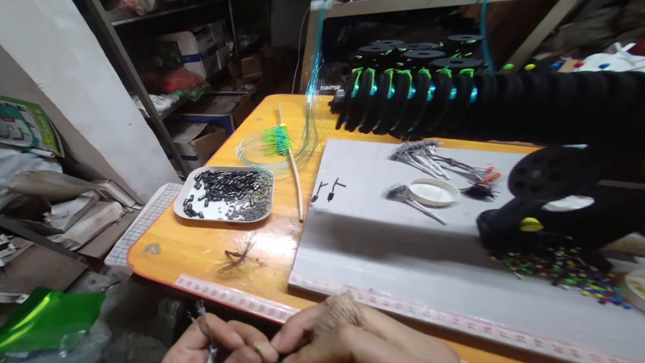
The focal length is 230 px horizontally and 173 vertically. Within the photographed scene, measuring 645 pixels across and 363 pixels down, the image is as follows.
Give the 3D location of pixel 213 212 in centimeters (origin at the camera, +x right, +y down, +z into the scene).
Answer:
(-14.3, 5.7, 29.1)

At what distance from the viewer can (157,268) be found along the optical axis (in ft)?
0.71

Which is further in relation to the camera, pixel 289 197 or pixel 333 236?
pixel 289 197

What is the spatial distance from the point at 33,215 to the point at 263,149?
808 millimetres

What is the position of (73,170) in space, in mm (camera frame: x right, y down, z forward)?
(-860, -58, 586)

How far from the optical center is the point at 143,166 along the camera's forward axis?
0.73 metres

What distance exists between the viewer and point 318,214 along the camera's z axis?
0.31 meters

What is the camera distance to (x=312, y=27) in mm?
565

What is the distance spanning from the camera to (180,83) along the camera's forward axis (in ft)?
3.04

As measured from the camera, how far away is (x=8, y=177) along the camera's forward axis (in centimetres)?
37.2

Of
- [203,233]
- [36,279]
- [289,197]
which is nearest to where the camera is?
[203,233]

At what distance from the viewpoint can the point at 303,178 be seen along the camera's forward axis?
1.222ft

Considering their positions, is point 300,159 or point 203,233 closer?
point 203,233

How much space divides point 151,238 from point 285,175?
237 mm

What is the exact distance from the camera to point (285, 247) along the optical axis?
277mm

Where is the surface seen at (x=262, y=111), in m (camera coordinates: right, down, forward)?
(-0.140, -0.230, 0.565)

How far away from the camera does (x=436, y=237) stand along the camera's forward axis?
31.3 cm

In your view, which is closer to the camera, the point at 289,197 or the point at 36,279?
the point at 289,197

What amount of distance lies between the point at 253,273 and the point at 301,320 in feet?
0.35

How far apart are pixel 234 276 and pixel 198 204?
138 millimetres

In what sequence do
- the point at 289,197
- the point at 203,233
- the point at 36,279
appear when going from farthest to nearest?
the point at 36,279 > the point at 289,197 > the point at 203,233

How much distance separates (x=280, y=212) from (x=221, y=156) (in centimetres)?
18.3

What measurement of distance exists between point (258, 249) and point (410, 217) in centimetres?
18.8
